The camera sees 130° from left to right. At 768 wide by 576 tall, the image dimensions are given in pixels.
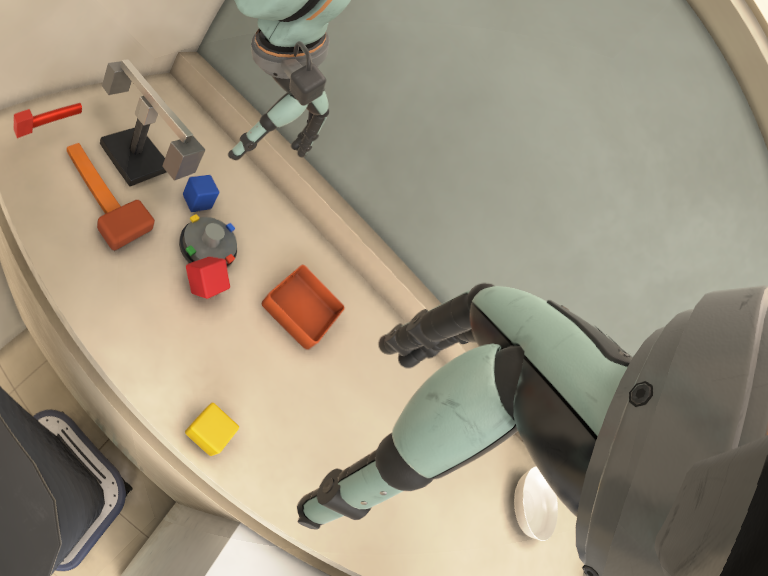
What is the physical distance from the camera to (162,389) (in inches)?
14.98

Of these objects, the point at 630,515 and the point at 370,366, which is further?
the point at 370,366

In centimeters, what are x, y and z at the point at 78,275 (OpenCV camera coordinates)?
(-44.6, -1.8, 35.3)

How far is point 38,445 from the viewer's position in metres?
0.251

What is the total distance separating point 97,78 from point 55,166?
0.308 metres

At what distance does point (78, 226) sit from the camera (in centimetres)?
37.8

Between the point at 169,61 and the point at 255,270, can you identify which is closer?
the point at 255,270

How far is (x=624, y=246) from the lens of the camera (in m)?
0.601

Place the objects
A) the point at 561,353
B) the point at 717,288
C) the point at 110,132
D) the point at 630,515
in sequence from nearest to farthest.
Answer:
the point at 630,515 < the point at 561,353 < the point at 110,132 < the point at 717,288

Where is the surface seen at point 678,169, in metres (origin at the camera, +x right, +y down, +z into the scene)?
(0.597, -0.240, 0.475)

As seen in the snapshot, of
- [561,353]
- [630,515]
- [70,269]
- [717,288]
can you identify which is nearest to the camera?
[630,515]

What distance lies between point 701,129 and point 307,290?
88.4cm

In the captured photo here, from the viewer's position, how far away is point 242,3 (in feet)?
0.521

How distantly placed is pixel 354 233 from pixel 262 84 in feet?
1.474

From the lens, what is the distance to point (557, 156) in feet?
1.879

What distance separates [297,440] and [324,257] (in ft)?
1.323

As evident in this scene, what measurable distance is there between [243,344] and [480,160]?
0.561 metres

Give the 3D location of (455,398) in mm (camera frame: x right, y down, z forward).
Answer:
(16, 25, 74)

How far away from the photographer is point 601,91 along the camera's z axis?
18.63 inches

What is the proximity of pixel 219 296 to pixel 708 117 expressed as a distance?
99.5 centimetres

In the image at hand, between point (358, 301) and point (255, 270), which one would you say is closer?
point (255, 270)

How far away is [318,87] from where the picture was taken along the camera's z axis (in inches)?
7.20

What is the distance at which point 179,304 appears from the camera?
0.460 meters
